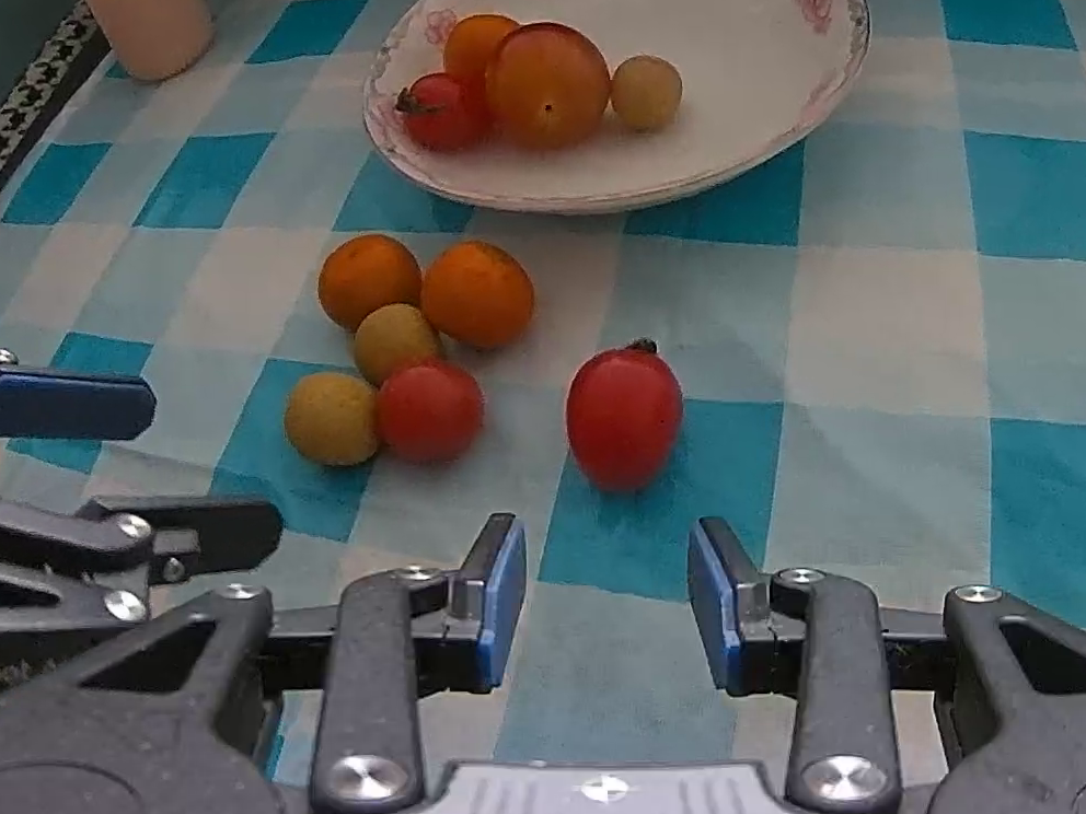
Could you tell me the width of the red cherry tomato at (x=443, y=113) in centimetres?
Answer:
Around 2.8 cm across.
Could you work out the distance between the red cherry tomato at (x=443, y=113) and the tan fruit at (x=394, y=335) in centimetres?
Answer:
Somewhere around 8.4 cm.
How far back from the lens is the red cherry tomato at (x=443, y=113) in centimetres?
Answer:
Looks like 26.6 cm.
